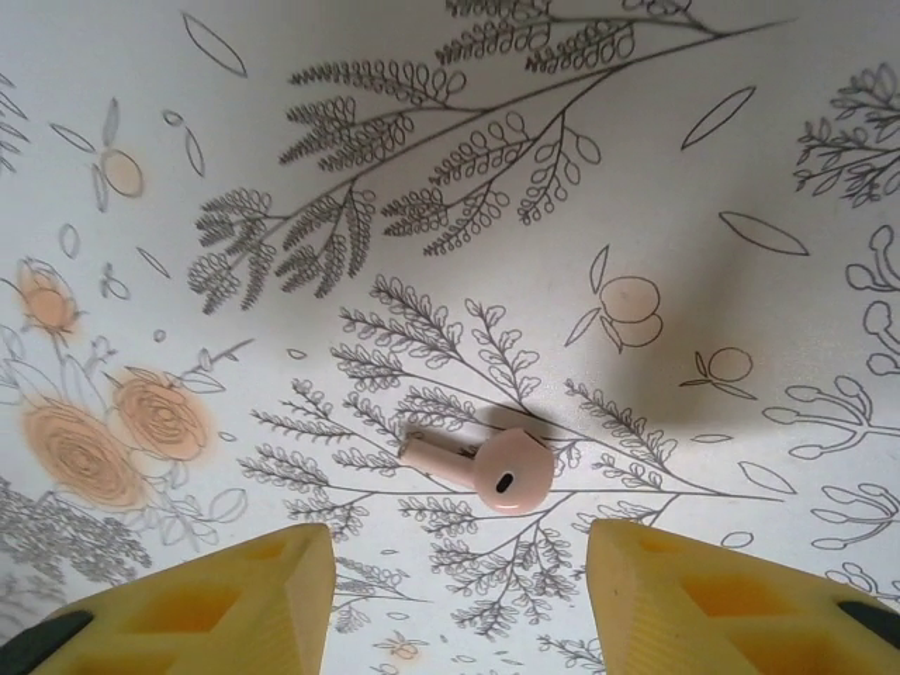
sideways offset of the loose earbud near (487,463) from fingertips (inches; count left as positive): -0.2
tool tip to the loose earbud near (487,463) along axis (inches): 0.8
